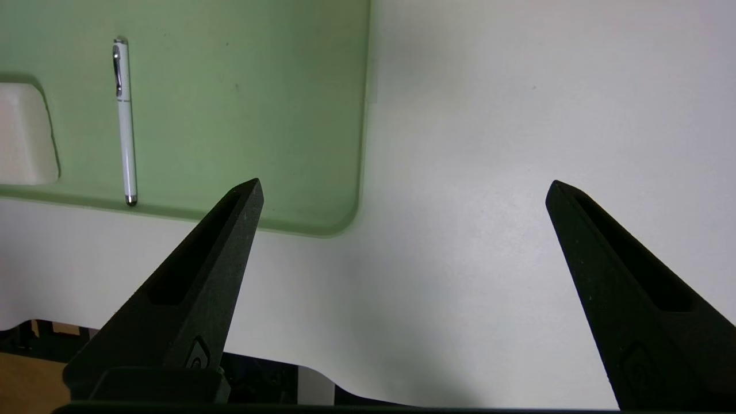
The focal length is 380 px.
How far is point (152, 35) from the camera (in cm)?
30.0
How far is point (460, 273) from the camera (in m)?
0.31
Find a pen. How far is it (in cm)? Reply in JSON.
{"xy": [125, 127], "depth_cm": 31.6}
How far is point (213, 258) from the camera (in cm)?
9.2
